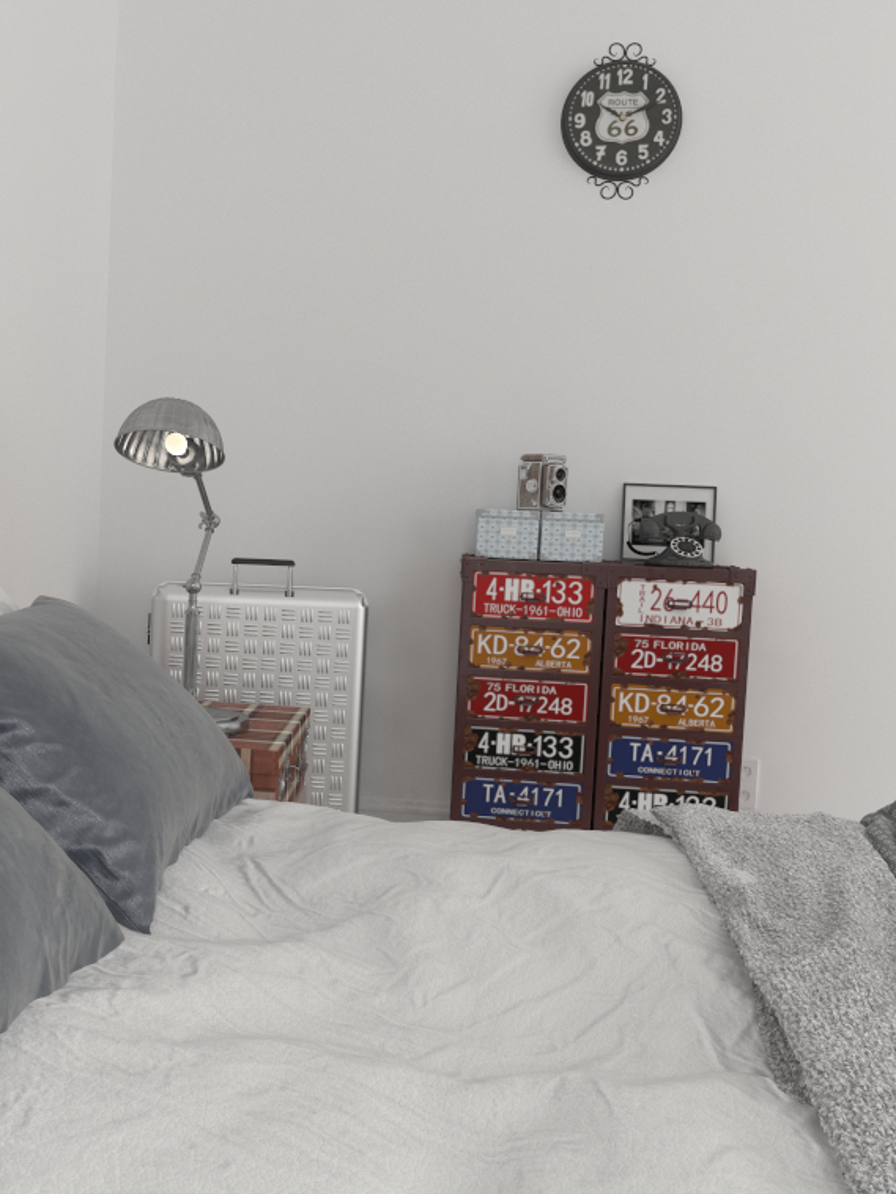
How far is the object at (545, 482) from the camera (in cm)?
382.2
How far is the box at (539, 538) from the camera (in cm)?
383.0
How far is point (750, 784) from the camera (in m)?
3.932
